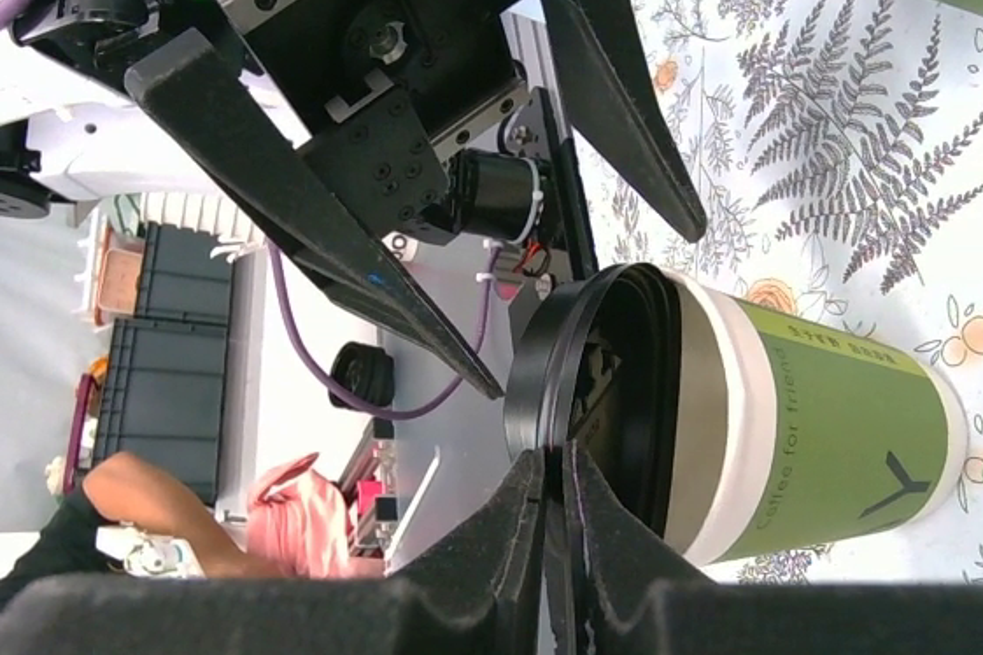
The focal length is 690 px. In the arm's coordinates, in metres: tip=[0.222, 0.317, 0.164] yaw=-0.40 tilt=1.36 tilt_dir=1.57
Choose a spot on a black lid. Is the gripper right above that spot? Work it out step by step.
Black lid: at (598, 358)
Going straight down, the gripper lands at: (668, 471)
Error right in the picture ≈ -0.001 m
Error up in the picture ≈ 0.027 m
Picture right, in the arm's axes = (cos(yaw), sin(yaw)) = (cos(-0.40), sin(-0.40)) = (0.921, -0.389)
Picture up, in the arm's axes = (-sin(yaw), cos(yaw)) = (0.389, 0.921)
Move = error right × picture right + error up × picture up = -0.001 × (0.921, -0.389) + 0.027 × (0.389, 0.921) = (0.010, 0.025) m
Goal = tip + move = (0.222, 0.317) + (0.010, 0.025) = (0.232, 0.342) m
Length of the move = √(0.010² + 0.025²) = 0.027 m
Lined up (within 0.02 m)? 0.027 ≥ 0.02, so no
